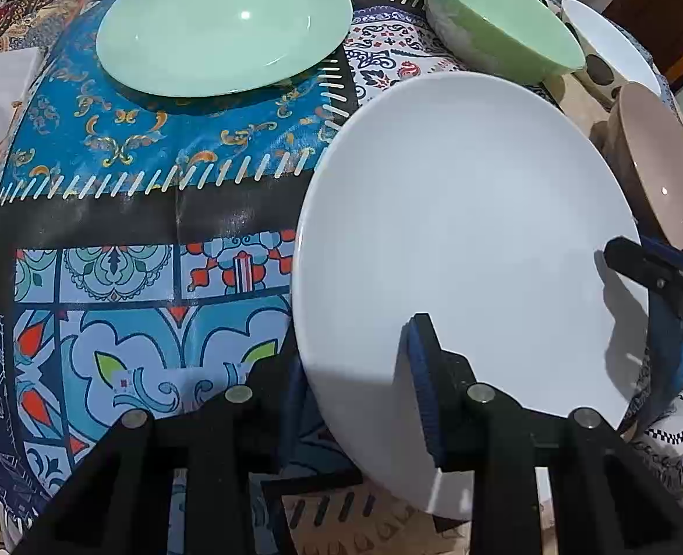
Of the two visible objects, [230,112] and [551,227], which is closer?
[551,227]

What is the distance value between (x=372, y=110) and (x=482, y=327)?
96mm

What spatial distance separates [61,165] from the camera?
0.477 feet

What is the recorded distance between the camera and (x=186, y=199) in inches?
6.34

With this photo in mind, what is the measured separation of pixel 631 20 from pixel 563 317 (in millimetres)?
2350

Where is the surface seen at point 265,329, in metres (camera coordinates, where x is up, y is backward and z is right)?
(-0.023, -0.154, -0.033)

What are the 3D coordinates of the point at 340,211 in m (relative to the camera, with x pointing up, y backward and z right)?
(0.022, -0.117, 0.000)

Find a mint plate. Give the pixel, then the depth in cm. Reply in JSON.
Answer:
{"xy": [223, 23], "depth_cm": 19.3}

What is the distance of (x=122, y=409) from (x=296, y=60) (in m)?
0.208

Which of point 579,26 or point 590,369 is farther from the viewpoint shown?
point 579,26

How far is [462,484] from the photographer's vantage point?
0.099 m

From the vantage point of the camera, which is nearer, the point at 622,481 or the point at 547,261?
the point at 622,481

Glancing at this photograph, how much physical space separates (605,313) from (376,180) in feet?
0.459

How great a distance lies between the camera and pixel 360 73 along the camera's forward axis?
0.182m

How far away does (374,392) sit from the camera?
110 mm

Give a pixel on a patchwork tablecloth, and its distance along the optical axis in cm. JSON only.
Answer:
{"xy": [141, 232], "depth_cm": 15.3}

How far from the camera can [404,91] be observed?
125mm

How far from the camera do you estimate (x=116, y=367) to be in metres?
0.136

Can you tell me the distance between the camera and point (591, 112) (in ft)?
0.739
